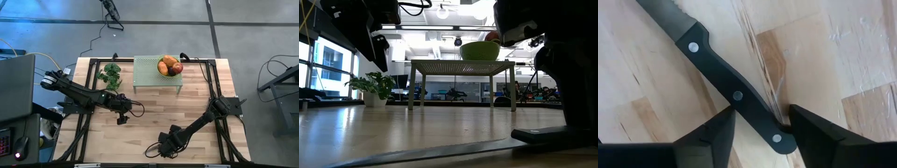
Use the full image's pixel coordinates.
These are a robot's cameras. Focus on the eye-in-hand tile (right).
### Tell me the distance from the viewpoint to the knife @ (734, 95). Round it. Write numbers in words.
Nine centimetres

### distance from camera to point (815, 101)? Round it. Write numbers in words.
Eleven centimetres

### camera to point (855, 45) distance pls
Round it. Write numbers in words.
Ten centimetres

### How far do you reckon point (831, 108) is from the knife @ (734, 95)? Round it. Write numbers in words.
Seven centimetres

### What is the Euclidean distance between point (855, 45) and point (759, 37)? Round it. Write numbers in words.
Six centimetres

